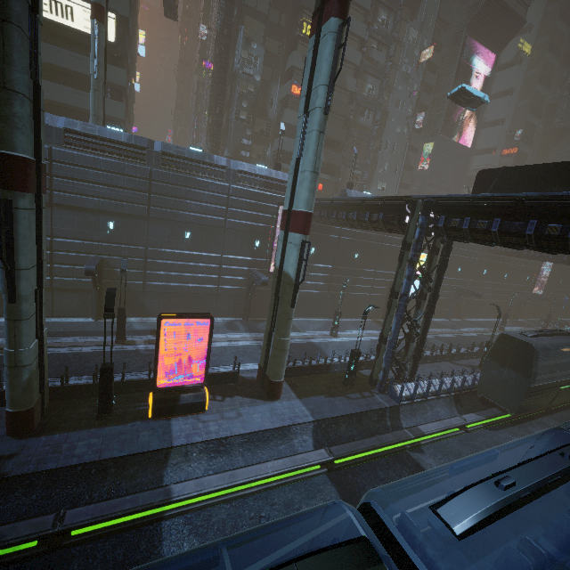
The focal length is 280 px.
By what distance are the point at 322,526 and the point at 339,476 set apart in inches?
381

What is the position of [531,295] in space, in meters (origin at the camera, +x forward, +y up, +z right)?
(46.50, -1.67, 40.18)

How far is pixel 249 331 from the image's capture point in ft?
80.8

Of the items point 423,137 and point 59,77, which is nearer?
point 59,77

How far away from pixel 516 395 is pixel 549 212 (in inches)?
511

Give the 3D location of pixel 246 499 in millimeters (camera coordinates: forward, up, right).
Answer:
(11086, -8332, -1507)

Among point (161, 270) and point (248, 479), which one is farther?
point (161, 270)

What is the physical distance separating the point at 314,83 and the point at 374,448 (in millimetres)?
17419

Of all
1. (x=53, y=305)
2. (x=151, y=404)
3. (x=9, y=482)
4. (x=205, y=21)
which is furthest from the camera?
(x=205, y=21)

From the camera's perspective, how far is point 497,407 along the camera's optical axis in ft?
64.2

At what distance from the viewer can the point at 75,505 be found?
9.70 meters

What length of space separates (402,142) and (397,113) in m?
4.25

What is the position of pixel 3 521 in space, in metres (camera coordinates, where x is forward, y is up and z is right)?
(8.91, -7.39, -8.81)

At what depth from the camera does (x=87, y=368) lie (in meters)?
15.8

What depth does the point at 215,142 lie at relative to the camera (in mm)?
34031

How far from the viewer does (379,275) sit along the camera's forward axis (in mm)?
33531

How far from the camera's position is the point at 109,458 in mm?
10641

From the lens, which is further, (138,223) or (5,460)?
(138,223)

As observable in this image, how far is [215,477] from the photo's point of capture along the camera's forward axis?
10961mm

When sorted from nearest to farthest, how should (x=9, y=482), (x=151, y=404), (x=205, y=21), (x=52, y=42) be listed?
(x=9, y=482) < (x=151, y=404) < (x=52, y=42) < (x=205, y=21)

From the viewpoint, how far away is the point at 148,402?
14.0 metres

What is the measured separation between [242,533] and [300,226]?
12219 mm

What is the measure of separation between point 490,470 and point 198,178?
26453 mm
